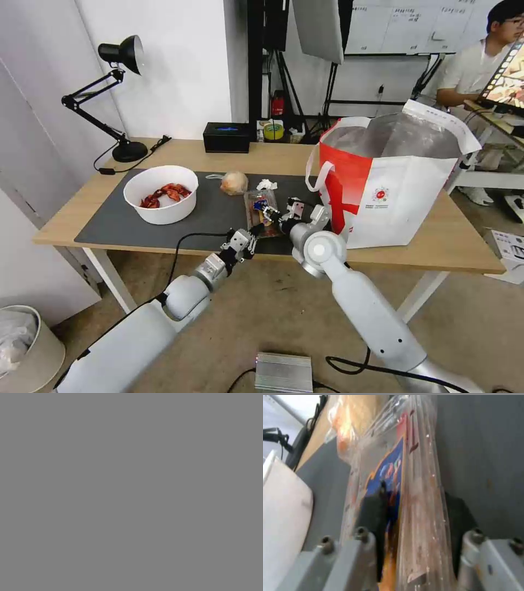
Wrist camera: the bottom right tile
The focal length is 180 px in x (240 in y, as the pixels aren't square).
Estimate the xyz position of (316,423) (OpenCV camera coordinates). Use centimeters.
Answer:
(-30.2, -20.4, 69.8)

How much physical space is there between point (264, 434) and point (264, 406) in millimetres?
211

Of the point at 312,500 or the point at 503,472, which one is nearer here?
the point at 503,472

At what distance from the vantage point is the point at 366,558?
8.3 centimetres

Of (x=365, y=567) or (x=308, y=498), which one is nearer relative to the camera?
(x=365, y=567)

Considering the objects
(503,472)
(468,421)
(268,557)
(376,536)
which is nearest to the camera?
(376,536)

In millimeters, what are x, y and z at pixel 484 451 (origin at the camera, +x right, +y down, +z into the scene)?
(74, -25, 143)

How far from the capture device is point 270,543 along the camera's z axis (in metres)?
0.261

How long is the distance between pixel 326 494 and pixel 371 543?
271 millimetres

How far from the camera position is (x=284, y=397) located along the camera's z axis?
77.8cm

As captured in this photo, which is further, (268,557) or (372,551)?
(268,557)

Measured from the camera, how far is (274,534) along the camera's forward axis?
0.873ft

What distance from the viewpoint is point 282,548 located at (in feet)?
0.902

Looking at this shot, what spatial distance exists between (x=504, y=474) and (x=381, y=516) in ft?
0.299

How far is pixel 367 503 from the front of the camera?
0.114 metres

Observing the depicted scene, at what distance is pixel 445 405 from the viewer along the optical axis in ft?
0.642

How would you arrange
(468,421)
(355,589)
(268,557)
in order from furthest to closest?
(268,557), (468,421), (355,589)

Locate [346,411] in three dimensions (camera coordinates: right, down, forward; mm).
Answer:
(-65, -83, 243)

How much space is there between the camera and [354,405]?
23.9 cm

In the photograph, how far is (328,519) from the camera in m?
0.290

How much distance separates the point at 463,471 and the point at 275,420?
3.122 ft

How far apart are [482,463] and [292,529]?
289 mm

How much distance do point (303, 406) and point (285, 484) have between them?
24.31 inches
